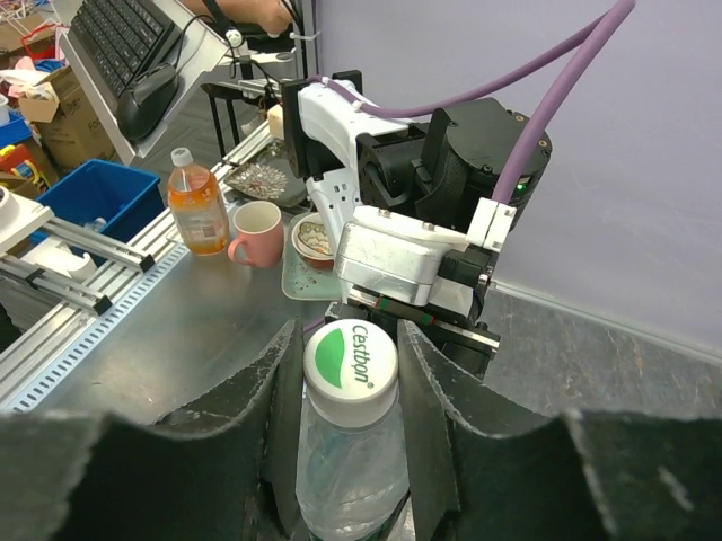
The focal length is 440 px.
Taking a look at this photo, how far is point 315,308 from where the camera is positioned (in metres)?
0.757

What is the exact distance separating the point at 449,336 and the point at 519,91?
0.514 meters

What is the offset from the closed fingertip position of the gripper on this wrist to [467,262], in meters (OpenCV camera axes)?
(0.044, -0.024, 0.021)

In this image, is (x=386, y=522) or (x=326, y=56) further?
(x=326, y=56)

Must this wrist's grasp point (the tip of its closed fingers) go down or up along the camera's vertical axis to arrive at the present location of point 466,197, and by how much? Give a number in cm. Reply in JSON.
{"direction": "up", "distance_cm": 6.0}

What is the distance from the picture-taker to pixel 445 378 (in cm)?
9.6

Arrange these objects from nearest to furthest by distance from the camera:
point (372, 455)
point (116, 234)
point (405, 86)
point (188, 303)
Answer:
point (372, 455) < point (405, 86) < point (188, 303) < point (116, 234)

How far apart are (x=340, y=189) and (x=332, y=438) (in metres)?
0.417

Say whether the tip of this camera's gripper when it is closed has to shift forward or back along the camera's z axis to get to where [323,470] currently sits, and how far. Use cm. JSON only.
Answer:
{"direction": "forward", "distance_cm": 2.7}

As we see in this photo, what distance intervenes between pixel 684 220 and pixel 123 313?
89.2cm

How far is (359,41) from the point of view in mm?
657

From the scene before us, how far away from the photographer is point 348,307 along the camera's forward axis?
8.73 inches

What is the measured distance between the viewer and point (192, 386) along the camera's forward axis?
66.3 cm

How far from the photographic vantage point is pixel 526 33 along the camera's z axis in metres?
0.554

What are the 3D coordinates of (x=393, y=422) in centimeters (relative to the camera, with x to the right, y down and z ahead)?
(1.3, 5.5, 16.2)

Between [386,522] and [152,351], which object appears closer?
[386,522]

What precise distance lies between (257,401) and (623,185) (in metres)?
0.697

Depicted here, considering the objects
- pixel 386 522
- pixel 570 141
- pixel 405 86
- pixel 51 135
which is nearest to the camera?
pixel 386 522

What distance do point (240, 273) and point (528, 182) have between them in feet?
2.167

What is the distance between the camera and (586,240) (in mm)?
723

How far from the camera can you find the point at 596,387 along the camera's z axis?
66.4cm

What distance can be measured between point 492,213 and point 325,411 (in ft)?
0.311

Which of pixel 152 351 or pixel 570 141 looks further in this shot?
pixel 152 351

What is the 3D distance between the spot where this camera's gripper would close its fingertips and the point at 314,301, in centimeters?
62.3

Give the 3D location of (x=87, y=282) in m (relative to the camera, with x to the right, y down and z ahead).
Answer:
(-0.494, 0.020, 0.797)

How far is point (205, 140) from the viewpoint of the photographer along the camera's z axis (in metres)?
2.338

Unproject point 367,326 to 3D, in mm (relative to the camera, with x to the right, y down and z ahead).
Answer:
(3, 19, 156)
